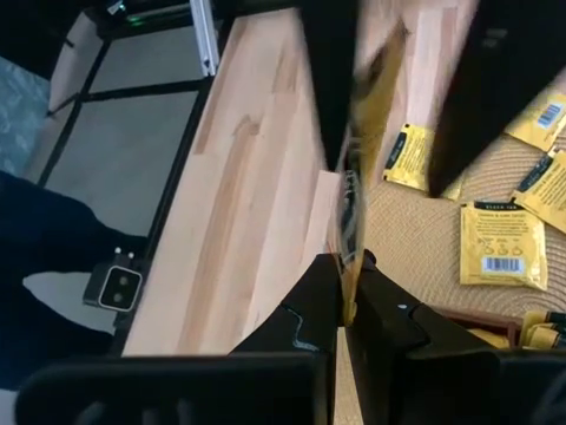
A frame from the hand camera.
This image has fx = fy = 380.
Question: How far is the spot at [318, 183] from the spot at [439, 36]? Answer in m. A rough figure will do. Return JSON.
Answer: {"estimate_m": 0.22}

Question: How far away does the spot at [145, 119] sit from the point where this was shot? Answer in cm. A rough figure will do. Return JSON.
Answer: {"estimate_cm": 191}

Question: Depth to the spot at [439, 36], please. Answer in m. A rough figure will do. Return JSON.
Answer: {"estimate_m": 0.42}

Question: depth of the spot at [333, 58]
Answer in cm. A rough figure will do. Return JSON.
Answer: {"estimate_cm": 7}

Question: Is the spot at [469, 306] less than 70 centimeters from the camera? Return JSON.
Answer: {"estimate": true}

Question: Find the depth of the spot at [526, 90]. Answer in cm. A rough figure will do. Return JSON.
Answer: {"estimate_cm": 7}

